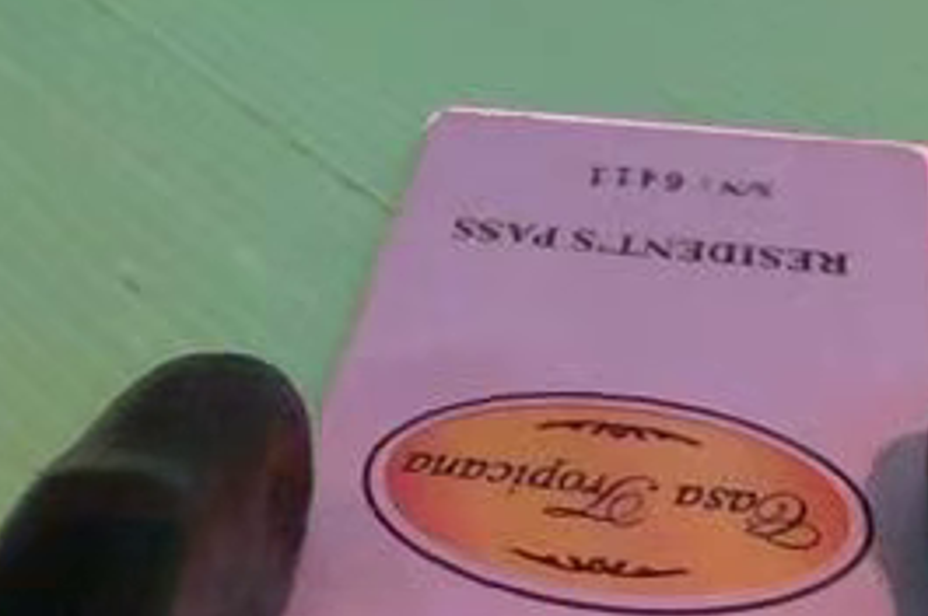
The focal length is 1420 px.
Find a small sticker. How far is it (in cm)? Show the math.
Pixel: (611, 502)
Edges: (372, 504), (866, 504)
Size in pixels = 866 - 372 = 494 px
Physical size ≈ 3.9 cm
Distance from the camera = focal length · physical size / size in pixels = 1420 · 3.9 / 494 = 11.2 cm
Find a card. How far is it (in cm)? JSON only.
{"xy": [625, 596], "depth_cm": 10.5}
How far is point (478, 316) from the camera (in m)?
0.132
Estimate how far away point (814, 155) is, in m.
0.150
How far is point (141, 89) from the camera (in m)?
0.166
